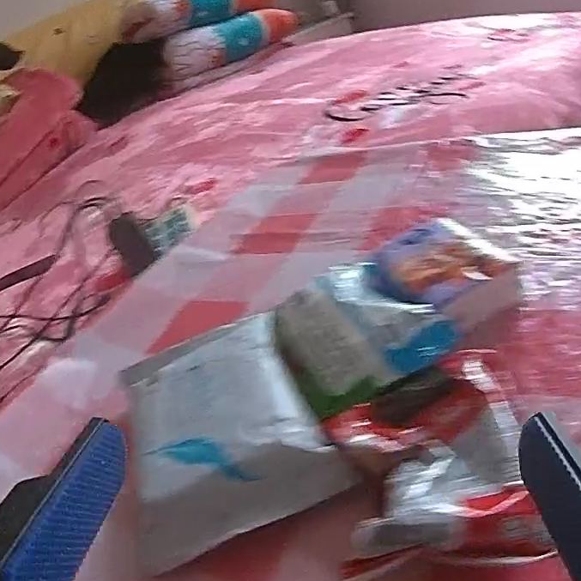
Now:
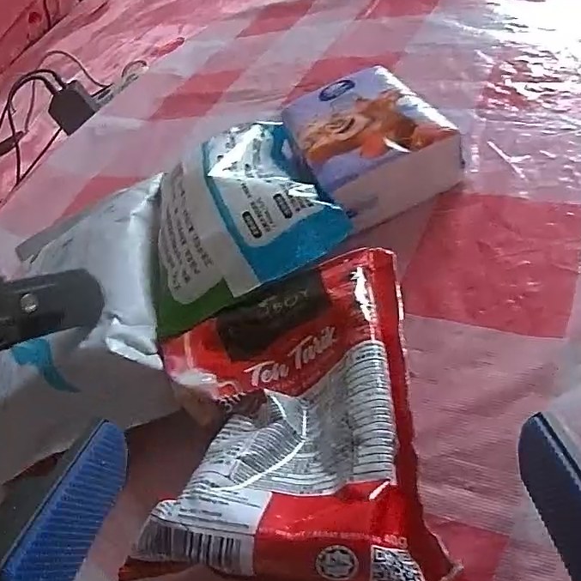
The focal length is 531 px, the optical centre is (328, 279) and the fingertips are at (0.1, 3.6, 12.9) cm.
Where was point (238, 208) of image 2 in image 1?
[372, 323]
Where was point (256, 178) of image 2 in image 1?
[376, 301]
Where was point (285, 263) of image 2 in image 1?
[415, 360]
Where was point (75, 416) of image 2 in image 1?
[253, 499]
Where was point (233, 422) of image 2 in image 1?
[404, 466]
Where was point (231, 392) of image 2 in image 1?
[397, 447]
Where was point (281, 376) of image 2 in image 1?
[430, 434]
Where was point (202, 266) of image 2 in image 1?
[348, 366]
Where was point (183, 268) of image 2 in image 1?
[334, 369]
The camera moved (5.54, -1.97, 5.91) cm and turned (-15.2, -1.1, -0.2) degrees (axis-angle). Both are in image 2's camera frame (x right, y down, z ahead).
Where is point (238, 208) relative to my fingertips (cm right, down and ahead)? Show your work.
Match in image 1: (372, 323)
Lens distortion: small
With the camera's turn undone = (372, 323) rotated by (15.2, 1.1, 0.2) degrees = (383, 181)
Disparity in x = 383 - 238 = 145 px
Pixels from centre = 383 - 328 = 55 px
Depth = (focal length * move right - pixels from centre * move ahead) / disparity = (531 * 5.54 - 55 * 5.91) / 145 = (2941.74 - 325.05) / 145 = 2616.69 / 145 = 18.0 cm
Right of the camera = (x - centre x) * depth / focal length = (238 - 328) * 18.0 / 531 = -3.1 cm
Down from the camera = (y - centre y) * depth / focal length = (208 - 279) * 18.0 / 531 = -2.4 cm
From the fingertips = (right, down, depth) - fingertips = (-3.1, -2.4, 18.0) - (0.1, 3.6, 12.9) = (-3.2, -6.0, 5.1) cm
Would the fingertips close on that exact spot? no
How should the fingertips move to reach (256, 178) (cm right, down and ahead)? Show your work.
Match in image 1: (376, 301)
Lens distortion: small
With the camera's turn undone = (376, 301) rotated by (15.2, 1.1, 0.2) degrees = (388, 158)
Disparity in x = 388 - 256 = 132 px
Pixels from centre = 388 - 328 = 60 px
Depth = (focal length * move right - pixels from centre * move ahead) / disparity = (531 * 5.54 - 60 * 5.91) / 132 = (2941.74 - 354.6) / 132 = 2587.14 / 132 = 19.6 cm
Right of the camera = (x - centre x) * depth / focal length = (256 - 328) * 19.6 / 531 = -2.7 cm
Down from the camera = (y - centre y) * depth / focal length = (178 - 279) * 19.6 / 531 = -3.7 cm
From the fingertips = (right, down, depth) - fingertips = (-2.7, -3.7, 19.6) - (0.1, 3.6, 12.9) = (-2.8, -7.3, 6.7) cm
Would the fingertips close on that exact spot? no
